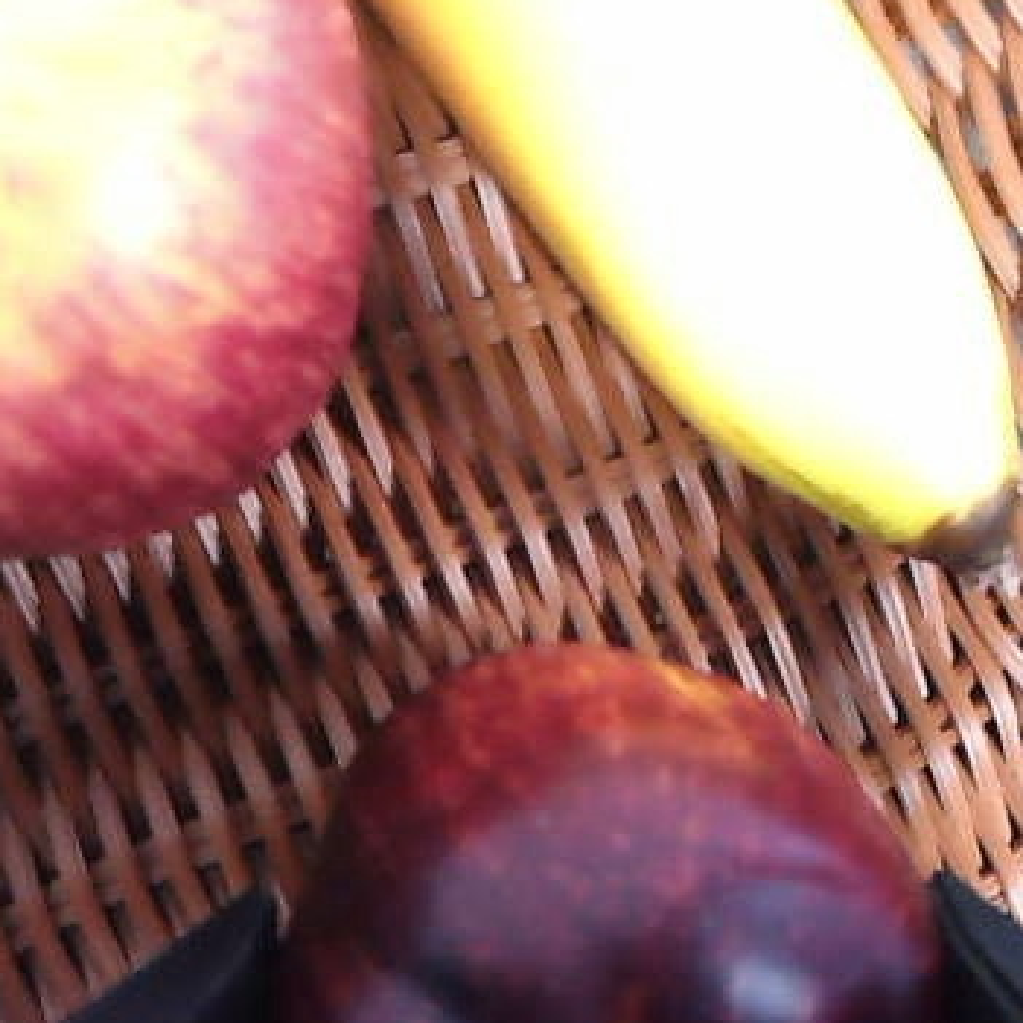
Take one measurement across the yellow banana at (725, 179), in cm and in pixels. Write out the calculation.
Real span ≈ 3.6 cm
Endpoints: (581, 285), (880, 67)
Span in the image = √((880 - 581)² + (285 - 67)²) = 370 px
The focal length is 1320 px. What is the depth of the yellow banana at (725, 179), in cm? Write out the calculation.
Distance = focal length × real span / span in the image = 1320 × 3.6 / 370 = 12.8 cm
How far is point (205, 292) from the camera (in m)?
0.099
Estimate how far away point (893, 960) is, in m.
0.100
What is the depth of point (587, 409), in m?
0.161
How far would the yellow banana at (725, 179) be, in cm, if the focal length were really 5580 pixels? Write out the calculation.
Distance = focal length × real span / span in the image = 5580 × 3.6 / 370 = 54.3 cm
